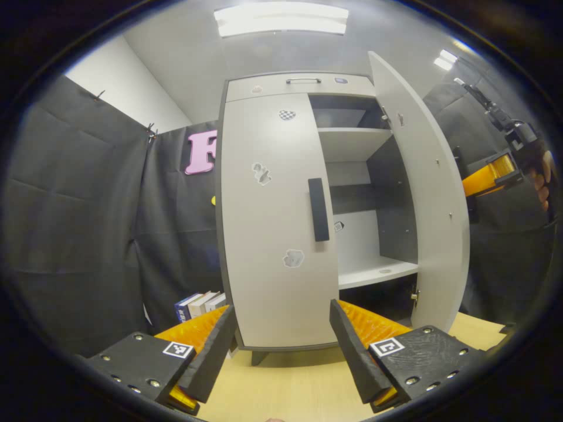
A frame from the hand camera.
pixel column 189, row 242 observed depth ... 91.7 cm.
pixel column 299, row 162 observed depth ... 43.4 cm.
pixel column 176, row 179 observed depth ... 98.2 cm.
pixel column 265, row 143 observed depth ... 44.8 cm.
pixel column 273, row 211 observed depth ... 42.2 cm.
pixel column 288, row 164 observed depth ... 43.5 cm.
